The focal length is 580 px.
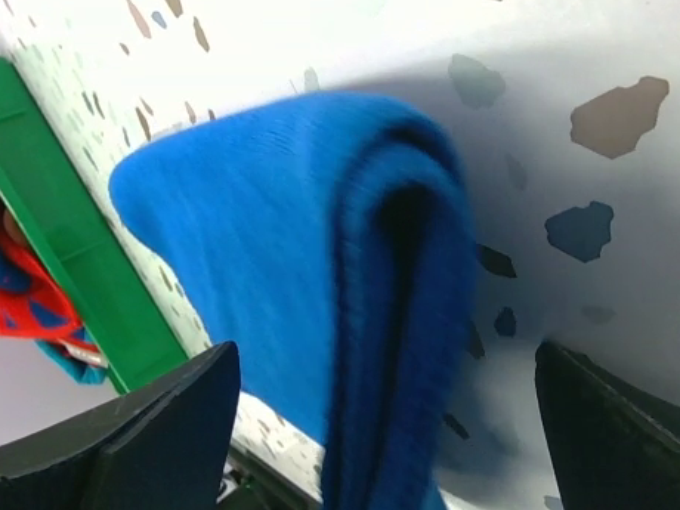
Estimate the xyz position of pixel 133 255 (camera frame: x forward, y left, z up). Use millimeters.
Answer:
(525, 179, -1)

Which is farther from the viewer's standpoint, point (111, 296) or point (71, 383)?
point (71, 383)

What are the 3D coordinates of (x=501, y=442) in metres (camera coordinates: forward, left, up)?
(0.184, -0.053, -0.062)

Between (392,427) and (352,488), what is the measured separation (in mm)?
16

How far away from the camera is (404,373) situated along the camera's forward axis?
12.5cm

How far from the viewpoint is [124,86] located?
1.023ft

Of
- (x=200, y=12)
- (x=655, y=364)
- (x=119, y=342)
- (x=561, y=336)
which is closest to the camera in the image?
(x=655, y=364)

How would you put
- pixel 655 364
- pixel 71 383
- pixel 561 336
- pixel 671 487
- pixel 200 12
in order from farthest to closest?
pixel 71 383
pixel 200 12
pixel 561 336
pixel 655 364
pixel 671 487

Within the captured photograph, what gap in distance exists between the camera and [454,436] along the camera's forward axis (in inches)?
8.20

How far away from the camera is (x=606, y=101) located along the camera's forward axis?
0.328 ft

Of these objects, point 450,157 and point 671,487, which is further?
point 450,157

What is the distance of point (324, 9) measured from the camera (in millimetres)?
151

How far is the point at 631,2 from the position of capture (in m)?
0.089

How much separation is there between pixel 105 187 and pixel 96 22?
20.2cm

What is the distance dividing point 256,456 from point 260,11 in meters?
0.478

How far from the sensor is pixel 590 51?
98mm

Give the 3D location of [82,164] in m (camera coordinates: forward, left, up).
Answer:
(0.509, 0.214, 0.075)

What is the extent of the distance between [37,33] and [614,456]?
43.0 cm

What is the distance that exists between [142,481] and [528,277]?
0.307 feet

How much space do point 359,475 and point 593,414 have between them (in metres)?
0.051

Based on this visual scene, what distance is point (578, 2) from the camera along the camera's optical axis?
0.096m

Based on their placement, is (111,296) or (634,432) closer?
(634,432)

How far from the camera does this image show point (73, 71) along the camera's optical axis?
14.87 inches
